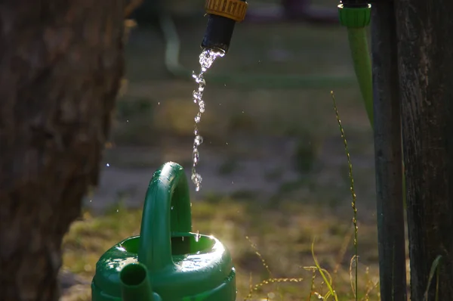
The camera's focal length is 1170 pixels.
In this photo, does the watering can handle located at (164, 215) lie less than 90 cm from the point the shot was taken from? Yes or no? No
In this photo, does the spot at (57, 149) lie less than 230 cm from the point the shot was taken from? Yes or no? Yes
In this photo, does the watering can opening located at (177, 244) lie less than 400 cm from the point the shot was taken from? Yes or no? Yes
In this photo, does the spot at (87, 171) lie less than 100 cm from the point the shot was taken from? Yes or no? No
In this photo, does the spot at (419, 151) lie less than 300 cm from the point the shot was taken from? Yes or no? Yes
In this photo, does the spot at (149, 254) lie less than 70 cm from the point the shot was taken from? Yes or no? No
